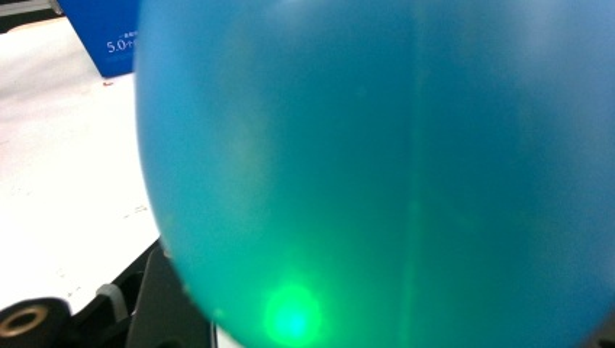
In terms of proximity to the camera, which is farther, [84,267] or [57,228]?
[57,228]

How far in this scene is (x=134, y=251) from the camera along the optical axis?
191 millimetres

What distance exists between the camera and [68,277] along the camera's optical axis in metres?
0.181

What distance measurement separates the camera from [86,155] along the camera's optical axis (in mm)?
254

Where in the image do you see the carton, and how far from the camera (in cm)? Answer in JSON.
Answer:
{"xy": [102, 29], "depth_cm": 30.3}

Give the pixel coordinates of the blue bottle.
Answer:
[377,167]

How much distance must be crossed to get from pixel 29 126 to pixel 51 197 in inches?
4.33

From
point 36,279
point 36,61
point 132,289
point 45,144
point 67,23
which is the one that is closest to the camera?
point 132,289

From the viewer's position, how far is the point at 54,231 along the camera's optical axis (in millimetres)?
204

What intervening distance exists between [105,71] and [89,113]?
62 mm

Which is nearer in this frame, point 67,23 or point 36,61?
point 36,61

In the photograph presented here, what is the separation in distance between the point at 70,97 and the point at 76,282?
0.222 metres

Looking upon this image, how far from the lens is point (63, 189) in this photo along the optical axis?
229mm

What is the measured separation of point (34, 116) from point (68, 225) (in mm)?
160

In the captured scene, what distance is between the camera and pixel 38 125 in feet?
0.936

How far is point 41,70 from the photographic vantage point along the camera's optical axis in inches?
14.20

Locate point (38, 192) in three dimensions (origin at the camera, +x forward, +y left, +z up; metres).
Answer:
(0.229, 0.196, -0.014)

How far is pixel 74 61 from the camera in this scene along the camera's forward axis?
0.371m

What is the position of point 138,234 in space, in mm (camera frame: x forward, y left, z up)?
(199, 107, -39)
